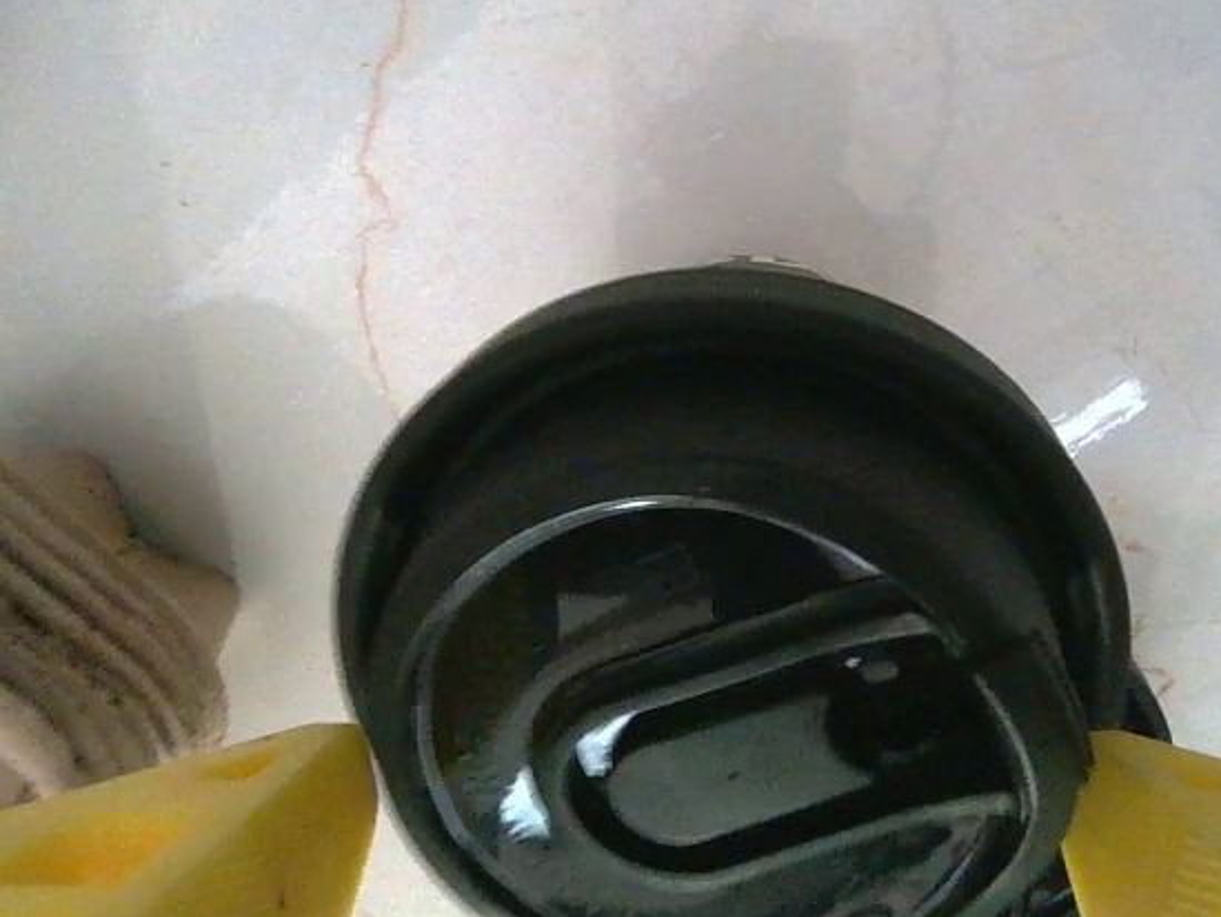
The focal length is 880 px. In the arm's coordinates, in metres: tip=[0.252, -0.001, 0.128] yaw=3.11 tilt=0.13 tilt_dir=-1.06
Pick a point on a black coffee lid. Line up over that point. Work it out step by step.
Black coffee lid: at (720, 636)
Spot straight below the gripper: (718, 769)
Gap right in the image ≈ 0.000 m
Gap up in the image ≈ 0.020 m
Image right, in the arm's axes = (cos(yaw), sin(yaw)) = (cos(3.11), sin(3.11)) = (-1.000, 0.032)
Image up, in the arm's axes = (-sin(yaw), cos(yaw)) = (-0.032, -1.000)
Move = gap right × image right + gap up × image up = 0.000 × (-1.000, 0.032) + 0.020 × (-0.032, -1.000) = (-0.001, -0.020) m
Target = tip + move = (0.252, -0.001) + (-0.001, -0.020) = (0.251, -0.021) m
Length of the move = √((-0.001)² + (-0.020)²) = 0.02002 m
Lined up before the move (within 0.02 m)? 0.02002 ≥ 0.02, so no
